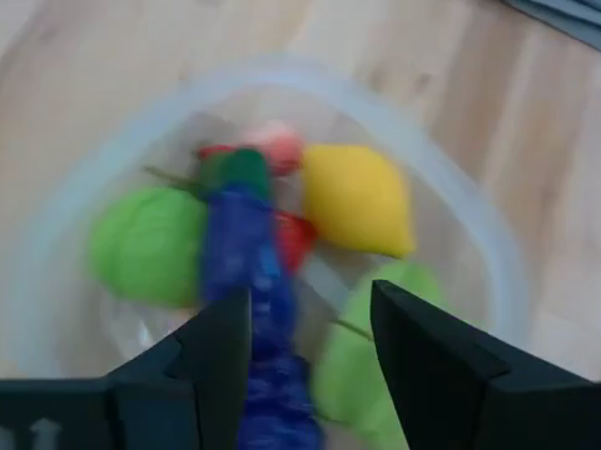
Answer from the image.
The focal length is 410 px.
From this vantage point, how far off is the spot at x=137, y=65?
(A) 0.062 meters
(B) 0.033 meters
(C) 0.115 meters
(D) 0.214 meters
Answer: (D)
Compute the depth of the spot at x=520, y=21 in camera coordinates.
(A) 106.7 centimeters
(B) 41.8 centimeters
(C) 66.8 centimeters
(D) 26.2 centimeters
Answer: (D)
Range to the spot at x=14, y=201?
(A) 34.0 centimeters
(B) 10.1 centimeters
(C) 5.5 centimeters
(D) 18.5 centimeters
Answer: (D)
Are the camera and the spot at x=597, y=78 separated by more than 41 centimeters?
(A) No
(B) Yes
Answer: (A)
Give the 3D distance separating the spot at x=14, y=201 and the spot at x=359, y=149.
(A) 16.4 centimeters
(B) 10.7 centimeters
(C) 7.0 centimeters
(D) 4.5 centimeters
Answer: (A)
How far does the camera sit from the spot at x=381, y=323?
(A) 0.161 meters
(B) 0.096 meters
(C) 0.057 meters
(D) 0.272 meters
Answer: (B)
